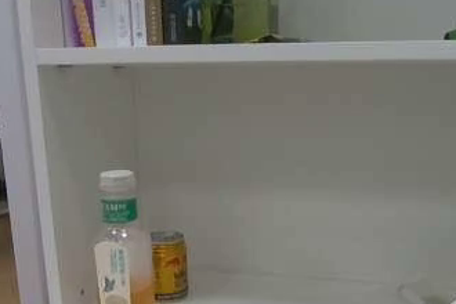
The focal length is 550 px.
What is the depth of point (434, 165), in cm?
78.1
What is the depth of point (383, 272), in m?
0.84
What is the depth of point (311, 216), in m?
0.84
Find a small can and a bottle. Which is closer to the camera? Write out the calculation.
Small can: at (169, 245), depth ~ 75.1 cm
Bottle: at (122, 249), depth ~ 62.9 cm
Compare the depths: 62.9 < 75.1
Answer: bottle
